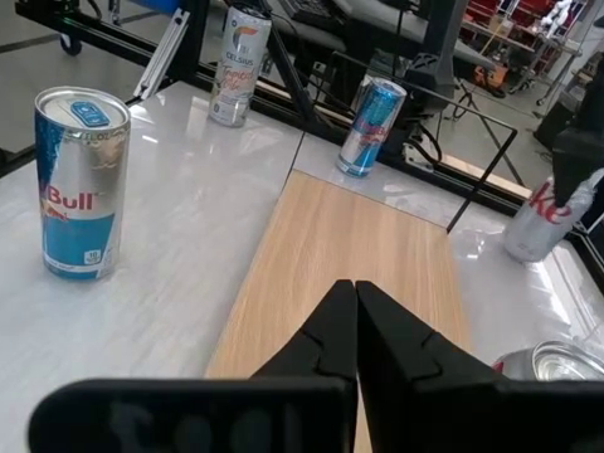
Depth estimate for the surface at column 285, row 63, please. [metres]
0.627
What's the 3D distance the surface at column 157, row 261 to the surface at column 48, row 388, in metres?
0.134
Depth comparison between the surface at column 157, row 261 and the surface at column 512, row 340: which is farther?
surface at column 512, row 340
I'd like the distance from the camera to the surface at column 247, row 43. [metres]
0.531
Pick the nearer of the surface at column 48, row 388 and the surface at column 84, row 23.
surface at column 48, row 388
